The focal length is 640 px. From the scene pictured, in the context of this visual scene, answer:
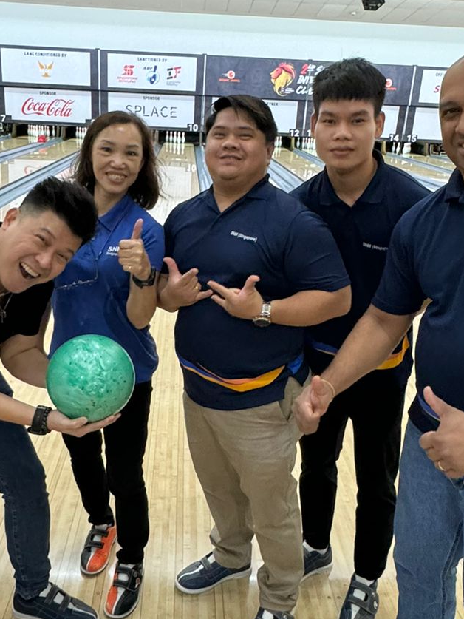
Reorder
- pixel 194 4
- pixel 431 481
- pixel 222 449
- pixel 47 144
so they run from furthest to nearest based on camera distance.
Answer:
pixel 47 144 → pixel 194 4 → pixel 222 449 → pixel 431 481

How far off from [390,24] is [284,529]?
40.5ft

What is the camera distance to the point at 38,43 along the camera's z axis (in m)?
13.6

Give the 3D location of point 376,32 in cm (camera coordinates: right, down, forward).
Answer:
(285, -556, 1303)

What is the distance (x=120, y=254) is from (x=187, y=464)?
1.25 metres

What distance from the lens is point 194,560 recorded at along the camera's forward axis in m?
1.93

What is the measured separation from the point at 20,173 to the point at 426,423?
891 centimetres

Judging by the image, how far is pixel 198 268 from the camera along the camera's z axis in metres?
1.45

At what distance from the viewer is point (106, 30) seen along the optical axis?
1348 cm

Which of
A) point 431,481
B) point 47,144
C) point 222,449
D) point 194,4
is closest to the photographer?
point 431,481

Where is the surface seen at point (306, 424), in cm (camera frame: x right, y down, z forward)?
(16, 25, 142)

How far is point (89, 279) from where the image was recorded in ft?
5.16

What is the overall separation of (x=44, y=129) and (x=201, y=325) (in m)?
14.7

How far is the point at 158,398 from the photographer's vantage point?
114 inches

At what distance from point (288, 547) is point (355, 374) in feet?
1.67

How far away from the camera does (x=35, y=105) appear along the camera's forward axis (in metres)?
14.1

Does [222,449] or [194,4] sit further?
[194,4]

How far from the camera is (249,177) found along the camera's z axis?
1.42 meters

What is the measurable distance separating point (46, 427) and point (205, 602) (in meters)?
0.80

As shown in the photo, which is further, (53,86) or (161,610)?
(53,86)

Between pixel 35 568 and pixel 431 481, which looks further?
pixel 35 568

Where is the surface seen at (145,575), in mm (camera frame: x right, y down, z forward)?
(-256, 773, 1859)

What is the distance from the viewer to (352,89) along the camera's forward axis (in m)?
1.44
